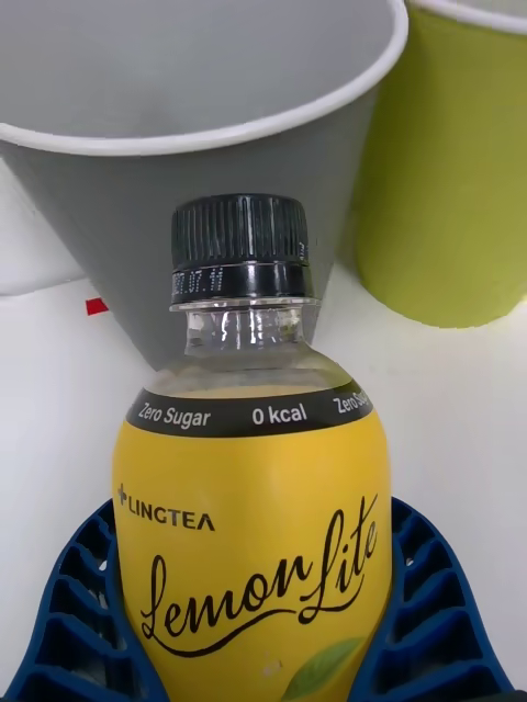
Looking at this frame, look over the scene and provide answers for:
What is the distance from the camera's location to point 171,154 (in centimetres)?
14.3

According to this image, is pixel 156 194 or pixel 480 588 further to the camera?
pixel 480 588

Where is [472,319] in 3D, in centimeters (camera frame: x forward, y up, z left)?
(36.4, 2.9, -17.8)

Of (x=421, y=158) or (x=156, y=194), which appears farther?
(x=421, y=158)

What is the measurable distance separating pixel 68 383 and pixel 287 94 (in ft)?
0.913

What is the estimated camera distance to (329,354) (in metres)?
0.365

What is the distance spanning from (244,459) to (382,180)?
274mm

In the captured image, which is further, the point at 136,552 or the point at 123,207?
the point at 123,207

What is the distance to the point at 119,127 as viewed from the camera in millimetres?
298

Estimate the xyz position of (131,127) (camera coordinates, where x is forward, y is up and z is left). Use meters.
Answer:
(0.304, 0.160, 0.093)

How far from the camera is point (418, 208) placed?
0.285 meters

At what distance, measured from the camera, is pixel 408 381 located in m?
0.348

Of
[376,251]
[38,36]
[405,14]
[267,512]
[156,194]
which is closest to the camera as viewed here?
[267,512]

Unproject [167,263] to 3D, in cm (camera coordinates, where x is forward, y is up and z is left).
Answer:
(20.3, 4.2, 4.5)

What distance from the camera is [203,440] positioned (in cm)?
8.0

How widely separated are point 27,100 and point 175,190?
0.145 metres

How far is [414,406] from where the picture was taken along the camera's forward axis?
33.6 centimetres

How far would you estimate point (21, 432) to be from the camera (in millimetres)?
337

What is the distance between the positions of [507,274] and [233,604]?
12.31 inches

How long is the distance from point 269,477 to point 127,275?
16.8cm

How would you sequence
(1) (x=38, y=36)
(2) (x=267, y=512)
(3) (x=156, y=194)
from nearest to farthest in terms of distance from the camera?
(2) (x=267, y=512) < (3) (x=156, y=194) < (1) (x=38, y=36)

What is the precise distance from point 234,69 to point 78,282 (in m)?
0.241

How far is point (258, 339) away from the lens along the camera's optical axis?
0.317ft
